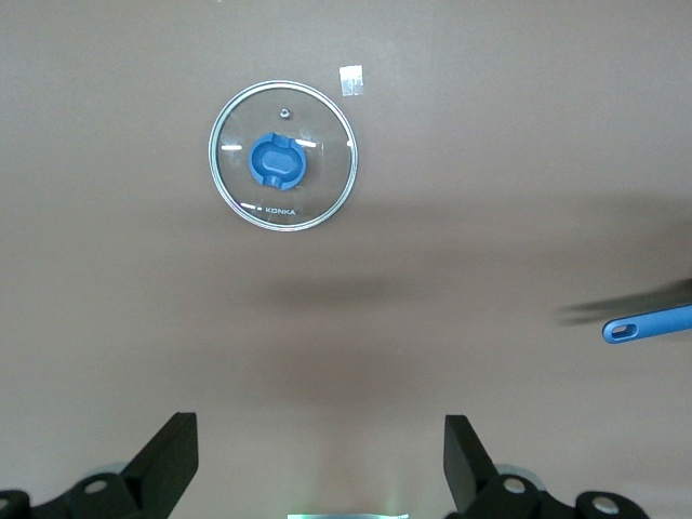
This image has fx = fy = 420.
Suppose the lid is dragged straight away from the handle. Which way does it move in the camera's view, left or right?
=> left
After a horizontal mirror of the image, is the handle found to the left or right of the lid?
=> left
If this picture were rotated 90 degrees counterclockwise, which of the handle or the lid would be further left?
=> the lid
